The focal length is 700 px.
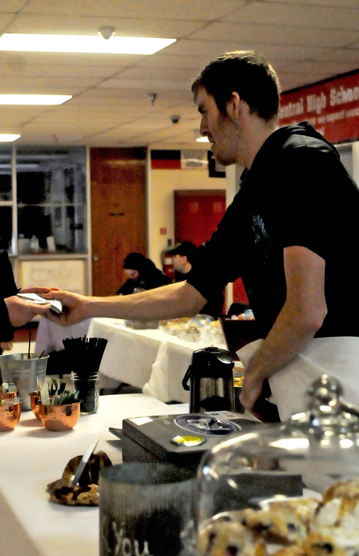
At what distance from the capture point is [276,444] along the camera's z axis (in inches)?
33.2

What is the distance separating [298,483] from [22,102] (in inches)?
266

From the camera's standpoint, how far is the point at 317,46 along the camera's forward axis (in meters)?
5.03

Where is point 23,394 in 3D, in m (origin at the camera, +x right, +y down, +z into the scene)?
(-0.46, 0.34, 2.05)

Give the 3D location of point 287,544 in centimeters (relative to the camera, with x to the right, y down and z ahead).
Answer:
(11, 28, 74)

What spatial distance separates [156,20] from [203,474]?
3.89m

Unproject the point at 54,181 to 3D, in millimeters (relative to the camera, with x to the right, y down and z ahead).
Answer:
(-1999, -1544, 11223)

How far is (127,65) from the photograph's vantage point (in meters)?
5.49

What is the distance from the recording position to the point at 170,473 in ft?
3.40

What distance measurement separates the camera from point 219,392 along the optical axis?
5.89ft

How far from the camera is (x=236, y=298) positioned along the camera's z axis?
7721 mm

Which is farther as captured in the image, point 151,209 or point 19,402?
point 151,209

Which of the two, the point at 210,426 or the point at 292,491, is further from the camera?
the point at 210,426

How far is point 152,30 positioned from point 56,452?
3.49 meters

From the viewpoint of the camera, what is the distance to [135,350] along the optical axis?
15.1ft

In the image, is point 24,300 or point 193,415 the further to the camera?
point 24,300

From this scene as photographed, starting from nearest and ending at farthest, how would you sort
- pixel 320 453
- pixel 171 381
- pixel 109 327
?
pixel 320 453
pixel 171 381
pixel 109 327

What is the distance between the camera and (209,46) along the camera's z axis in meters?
4.97

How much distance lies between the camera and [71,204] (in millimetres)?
11264

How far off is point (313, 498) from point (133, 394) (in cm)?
161

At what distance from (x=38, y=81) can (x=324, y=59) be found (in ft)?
7.90

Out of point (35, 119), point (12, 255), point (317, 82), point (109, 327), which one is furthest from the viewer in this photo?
point (12, 255)

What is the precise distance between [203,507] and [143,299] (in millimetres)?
1222
